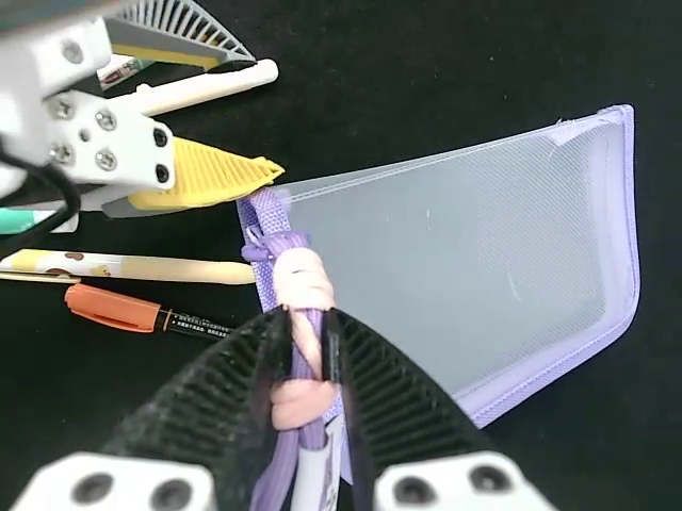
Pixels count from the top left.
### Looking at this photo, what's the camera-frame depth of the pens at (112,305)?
Around 22.1cm

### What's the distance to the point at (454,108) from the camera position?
Around 27.0cm

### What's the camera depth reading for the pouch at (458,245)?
Around 25.2cm

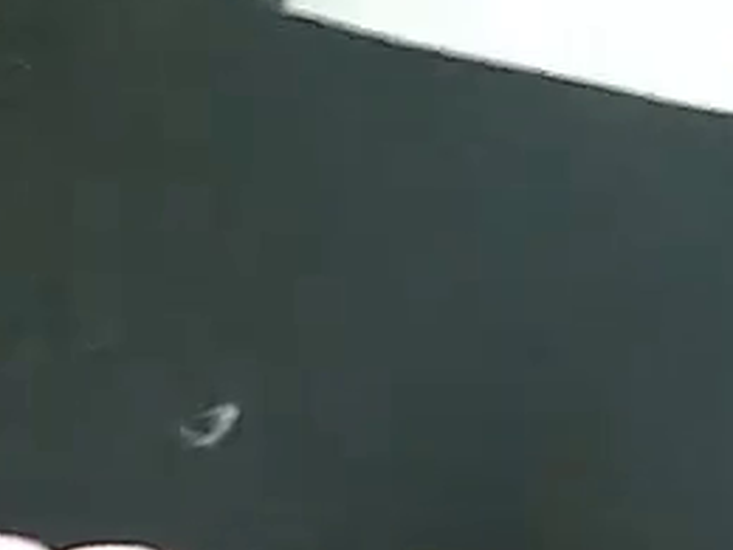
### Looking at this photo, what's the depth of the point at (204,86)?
Around 45.5cm

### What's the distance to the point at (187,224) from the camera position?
Around 42.5cm

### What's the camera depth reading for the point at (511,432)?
Around 44.3cm

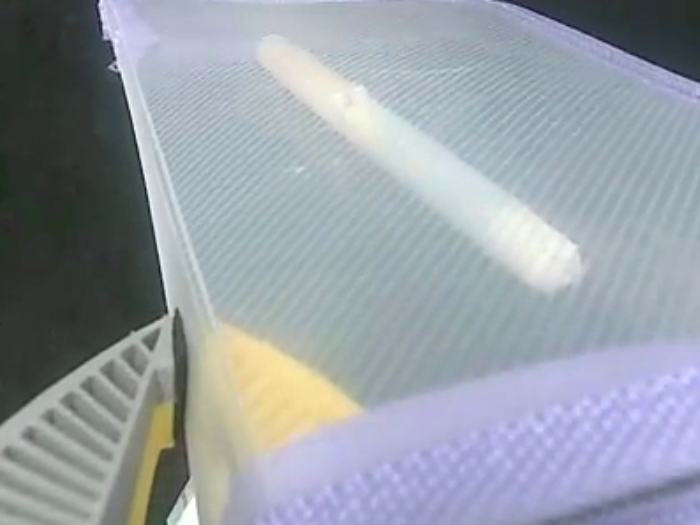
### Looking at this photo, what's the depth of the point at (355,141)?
Around 24.8cm

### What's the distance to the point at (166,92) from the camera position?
Around 23.7cm

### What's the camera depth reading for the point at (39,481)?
Around 9.0cm

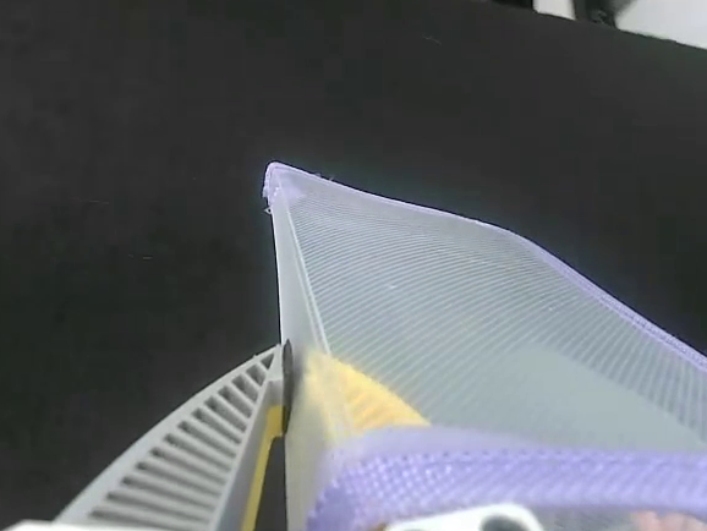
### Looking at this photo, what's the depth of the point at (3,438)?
Around 26.9cm

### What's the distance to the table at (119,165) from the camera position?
Around 32.0cm

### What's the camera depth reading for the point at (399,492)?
Around 8.2cm

